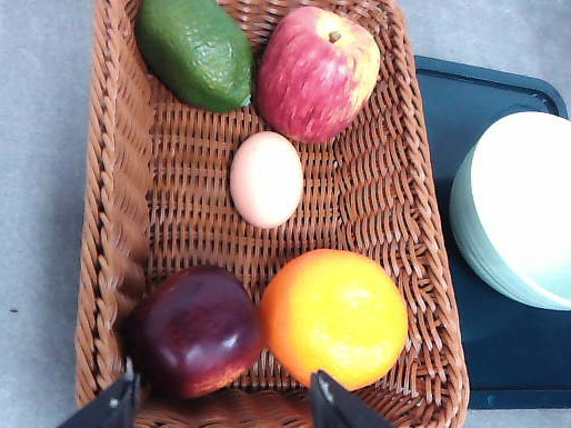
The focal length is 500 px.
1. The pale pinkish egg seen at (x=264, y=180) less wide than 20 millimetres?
Nope.
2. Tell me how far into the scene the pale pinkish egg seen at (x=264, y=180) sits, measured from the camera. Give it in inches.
11.4 inches.
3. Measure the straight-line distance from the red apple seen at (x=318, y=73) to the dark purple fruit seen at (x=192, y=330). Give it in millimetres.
162 millimetres.
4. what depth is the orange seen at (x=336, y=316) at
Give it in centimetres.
24.9 centimetres.
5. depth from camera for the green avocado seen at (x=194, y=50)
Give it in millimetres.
288 millimetres.
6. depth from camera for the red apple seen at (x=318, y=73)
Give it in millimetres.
284 millimetres.
